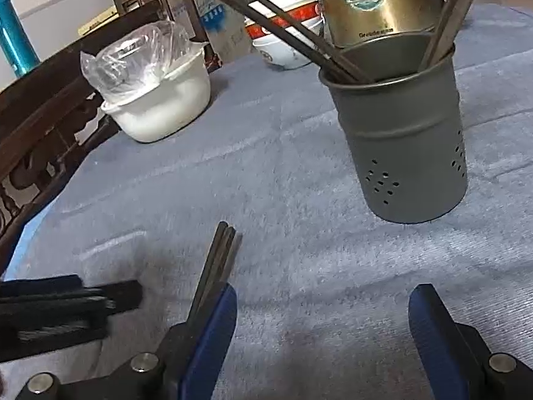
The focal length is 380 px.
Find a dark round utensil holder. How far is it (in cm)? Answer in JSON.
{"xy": [402, 124], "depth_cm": 19.0}
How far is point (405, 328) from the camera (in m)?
0.180
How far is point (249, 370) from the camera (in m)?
0.188
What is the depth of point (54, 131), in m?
0.543
